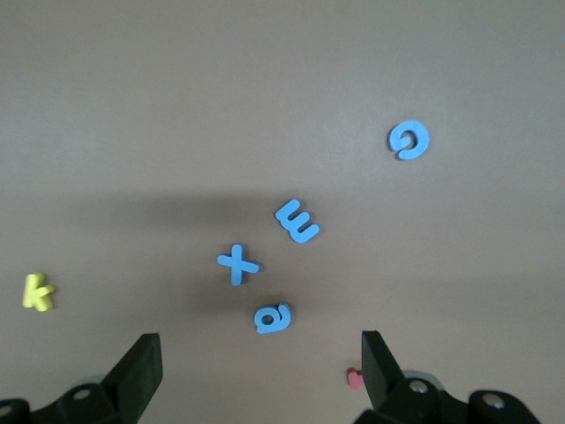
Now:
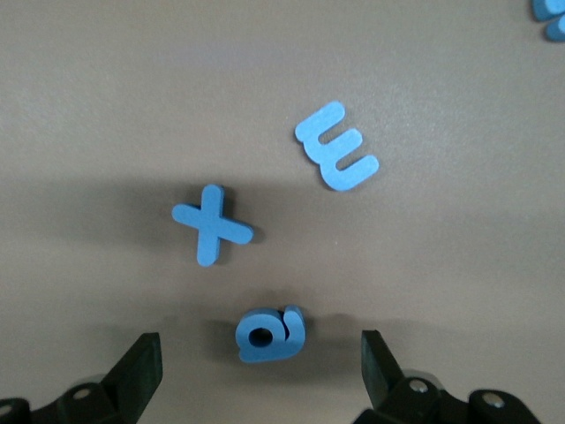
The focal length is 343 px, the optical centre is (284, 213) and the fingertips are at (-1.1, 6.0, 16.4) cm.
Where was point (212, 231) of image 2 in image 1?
[238, 267]
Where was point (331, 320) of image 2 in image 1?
[304, 308]
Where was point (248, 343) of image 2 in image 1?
[261, 323]
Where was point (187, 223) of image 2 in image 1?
[225, 264]
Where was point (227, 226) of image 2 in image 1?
[245, 264]
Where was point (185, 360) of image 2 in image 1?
[227, 332]
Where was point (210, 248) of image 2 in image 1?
[238, 276]
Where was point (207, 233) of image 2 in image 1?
[236, 268]
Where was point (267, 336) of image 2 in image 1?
[270, 319]
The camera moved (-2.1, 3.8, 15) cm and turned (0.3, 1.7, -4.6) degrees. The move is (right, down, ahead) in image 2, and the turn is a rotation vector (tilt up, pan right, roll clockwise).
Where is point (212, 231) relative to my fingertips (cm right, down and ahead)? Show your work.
In image 1: (238, 267)
Lens distortion: small
Without the rotation = (238, 267) rotated by (-0.3, -1.7, 4.6) degrees = (223, 265)
Disparity in y = 265 − 231 = 34 px
Pixels from centre = 265 − 213 = 52 px
Depth = (focal length × move down − pixels from centre × move ahead) / disparity = (343 × 3.8 − 52 × 15) / 34 = (1303.4 − 780) / 34 = 523.4 / 34 = 15.4 cm
Right of the camera = (x − centre x) × depth / focal length = (212 − 284) × 15.4 / 343 = -3.2 cm
Down from the camera = (y − centre y) × depth / focal length = (231 − 213) × 15.4 / 343 = 0.8 cm
Offset = (right, down, depth) − fingertips = (-3.2, 0.8, 15.4) − (-1.1, 6.0, 16.4) = (-2.1, -5.2, -1.0) cm
Between the fingers? no
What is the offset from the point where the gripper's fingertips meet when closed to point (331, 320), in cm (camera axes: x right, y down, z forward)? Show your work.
In image 1: (304, 308)
Lens distortion: small
Without the rotation = (304, 308) rotated by (-0.3, -1.7, 4.6) degrees = (286, 311)
Disparity in x = 286 − 331 = -45 px
Pixels from centre = 286 − 284 = 2 px
Depth = (focal length × move right − pixels from centre × move ahead) / disparity = (343 × (-2.1) − 2 × 15) / (-45) = (-720.3 − 30) / (-45) = -750.3 / (-45) = 16.7 cm
Right of the camera = (x − centre x) × depth / focal length = (331 − 284) × 16.7 / 343 = 2.3 cm
Down from the camera = (y − centre y) × depth / focal length = (320 − 213) × 16.7 / 343 = 5.2 cm
Offset = (right, down, depth) − fingertips = (2.3, 5.2, 16.7) − (-1.1, 6.0, 16.4) = (3.4, -0.8, 0.3) cm
Between the fingers? maybe
